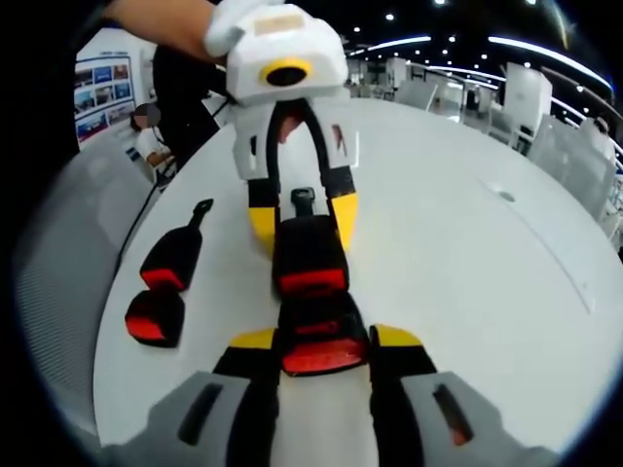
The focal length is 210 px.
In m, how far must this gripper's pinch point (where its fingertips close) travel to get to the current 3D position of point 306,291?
0.031

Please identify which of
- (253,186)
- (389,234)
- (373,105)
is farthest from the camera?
(373,105)

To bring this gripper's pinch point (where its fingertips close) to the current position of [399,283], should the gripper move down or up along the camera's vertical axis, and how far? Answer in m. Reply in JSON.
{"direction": "up", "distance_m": 0.026}

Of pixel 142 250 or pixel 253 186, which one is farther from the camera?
pixel 142 250

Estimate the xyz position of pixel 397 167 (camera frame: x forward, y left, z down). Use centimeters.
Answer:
(30.7, -12.9, -11.6)

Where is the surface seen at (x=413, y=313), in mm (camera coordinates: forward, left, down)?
(131, -68, 54)

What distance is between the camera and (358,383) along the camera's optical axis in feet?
0.327

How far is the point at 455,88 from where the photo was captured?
139.83 inches

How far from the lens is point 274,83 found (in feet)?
0.320

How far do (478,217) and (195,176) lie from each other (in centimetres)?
49.0

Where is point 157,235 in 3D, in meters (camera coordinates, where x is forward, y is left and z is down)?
(0.218, 0.221, -0.004)

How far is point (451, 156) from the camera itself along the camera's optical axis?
36.1 centimetres

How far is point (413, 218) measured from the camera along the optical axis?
0.684 ft

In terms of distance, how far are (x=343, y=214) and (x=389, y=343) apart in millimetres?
106

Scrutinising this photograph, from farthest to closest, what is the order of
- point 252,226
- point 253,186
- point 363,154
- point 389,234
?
point 363,154 > point 252,226 > point 389,234 > point 253,186

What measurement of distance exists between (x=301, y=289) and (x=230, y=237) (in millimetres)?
116

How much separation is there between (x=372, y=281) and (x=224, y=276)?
4.94 inches

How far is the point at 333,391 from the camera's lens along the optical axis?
0.320 ft

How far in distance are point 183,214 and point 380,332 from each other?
0.285 m

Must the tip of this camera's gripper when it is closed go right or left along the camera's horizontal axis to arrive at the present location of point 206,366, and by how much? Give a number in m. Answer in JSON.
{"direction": "left", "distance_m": 0.082}

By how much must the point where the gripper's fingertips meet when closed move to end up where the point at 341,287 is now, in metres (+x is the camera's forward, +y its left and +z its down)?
(0.005, -0.011, -0.030)

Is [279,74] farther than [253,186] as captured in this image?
No

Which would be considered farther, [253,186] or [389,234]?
[389,234]

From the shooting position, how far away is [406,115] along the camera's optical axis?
0.736 metres

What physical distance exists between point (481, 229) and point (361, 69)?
6.494m

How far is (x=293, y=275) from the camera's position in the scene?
125 millimetres

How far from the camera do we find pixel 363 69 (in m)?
4.325
